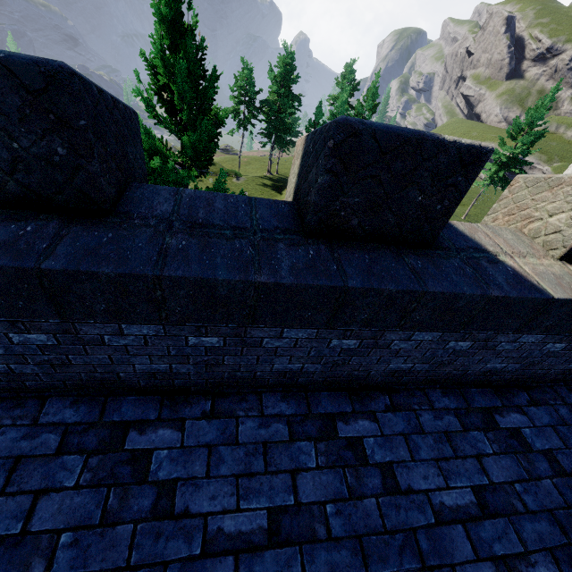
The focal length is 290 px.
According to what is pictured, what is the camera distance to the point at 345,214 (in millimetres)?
2520

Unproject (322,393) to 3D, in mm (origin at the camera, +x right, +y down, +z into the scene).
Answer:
(427, 1271, 3375)

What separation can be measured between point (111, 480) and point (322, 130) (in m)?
3.42

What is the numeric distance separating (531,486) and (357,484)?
1.97 metres

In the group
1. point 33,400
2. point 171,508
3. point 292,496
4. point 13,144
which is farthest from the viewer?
point 33,400

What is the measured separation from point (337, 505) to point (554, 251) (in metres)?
3.63

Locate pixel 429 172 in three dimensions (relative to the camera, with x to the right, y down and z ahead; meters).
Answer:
(1.17, -0.92, 2.33)

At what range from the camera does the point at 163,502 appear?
2.42 metres

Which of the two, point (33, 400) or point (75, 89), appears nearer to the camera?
point (75, 89)

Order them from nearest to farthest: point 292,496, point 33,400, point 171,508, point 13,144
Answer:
point 13,144, point 171,508, point 292,496, point 33,400

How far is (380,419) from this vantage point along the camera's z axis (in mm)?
3277

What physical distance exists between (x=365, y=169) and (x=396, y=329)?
1487 mm

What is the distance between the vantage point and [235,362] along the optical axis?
2834 millimetres

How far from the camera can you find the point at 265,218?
8.95ft

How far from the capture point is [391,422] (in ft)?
10.7

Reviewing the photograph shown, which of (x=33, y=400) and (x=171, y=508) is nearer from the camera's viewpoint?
(x=171, y=508)

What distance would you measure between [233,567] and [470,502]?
2329mm

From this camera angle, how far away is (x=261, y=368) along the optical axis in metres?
2.97

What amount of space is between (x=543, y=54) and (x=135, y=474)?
97.5 metres

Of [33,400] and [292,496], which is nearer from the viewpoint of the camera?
[292,496]

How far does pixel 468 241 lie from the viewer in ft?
10.4

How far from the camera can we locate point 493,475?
307 centimetres

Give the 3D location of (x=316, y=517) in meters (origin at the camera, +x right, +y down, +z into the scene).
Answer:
(0.27, 2.05, 2.54)
